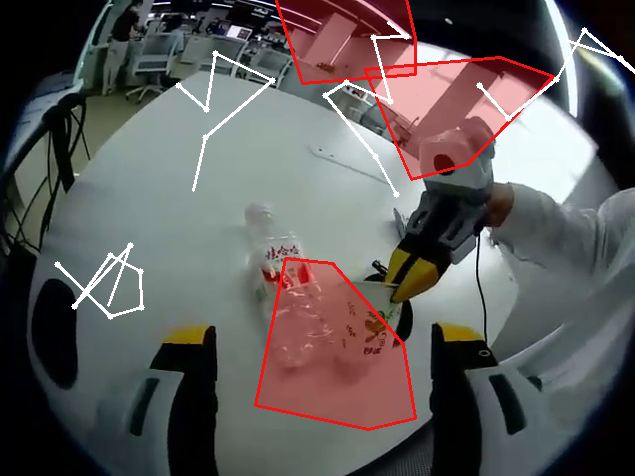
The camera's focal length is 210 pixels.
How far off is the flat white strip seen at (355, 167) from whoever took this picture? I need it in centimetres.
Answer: 55.6 centimetres.
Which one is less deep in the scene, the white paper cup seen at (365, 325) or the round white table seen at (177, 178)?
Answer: The white paper cup.
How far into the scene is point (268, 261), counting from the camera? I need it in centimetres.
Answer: 17.7 centimetres.
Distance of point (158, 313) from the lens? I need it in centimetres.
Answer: 13.4 centimetres.
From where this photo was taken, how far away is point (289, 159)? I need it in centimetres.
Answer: 40.8 centimetres.
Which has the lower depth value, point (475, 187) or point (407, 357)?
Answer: Point (475, 187).
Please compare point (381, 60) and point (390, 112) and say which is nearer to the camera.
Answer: Point (390, 112).
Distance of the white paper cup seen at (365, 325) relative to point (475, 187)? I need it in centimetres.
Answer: 16.8 centimetres.
